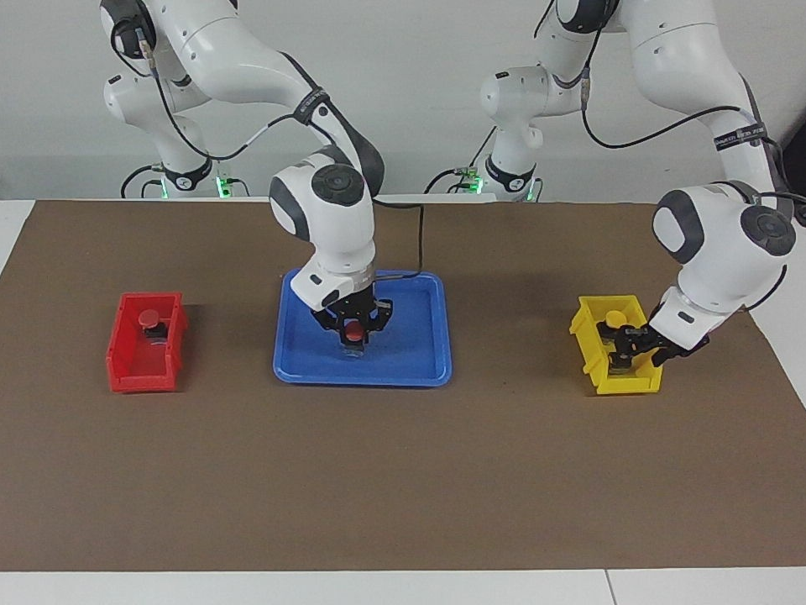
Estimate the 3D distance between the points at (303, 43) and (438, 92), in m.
0.468
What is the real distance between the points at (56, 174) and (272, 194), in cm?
158.4
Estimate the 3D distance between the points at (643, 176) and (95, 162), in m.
2.095
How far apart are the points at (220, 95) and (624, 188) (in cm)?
188.4
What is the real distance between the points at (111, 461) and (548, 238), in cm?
101.0
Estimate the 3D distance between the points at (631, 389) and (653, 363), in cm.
6.0
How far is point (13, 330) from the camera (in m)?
1.020
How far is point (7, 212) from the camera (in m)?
1.204
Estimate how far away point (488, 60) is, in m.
1.621
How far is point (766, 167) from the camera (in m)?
0.728
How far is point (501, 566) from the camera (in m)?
0.789
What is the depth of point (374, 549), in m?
0.802
